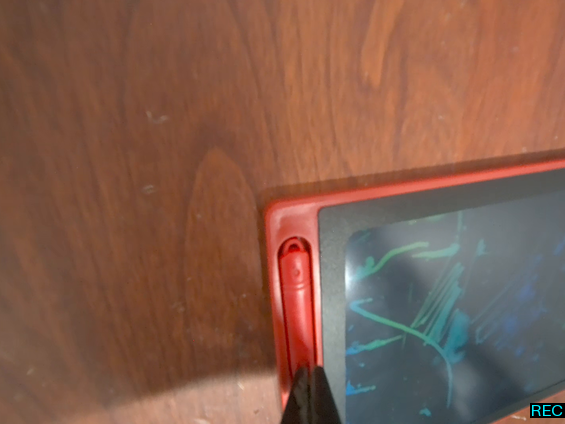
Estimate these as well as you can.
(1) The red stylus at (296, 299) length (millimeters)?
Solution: 42 millimetres
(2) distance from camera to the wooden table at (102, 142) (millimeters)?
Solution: 59 millimetres
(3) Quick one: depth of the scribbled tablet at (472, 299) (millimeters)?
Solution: 110 millimetres
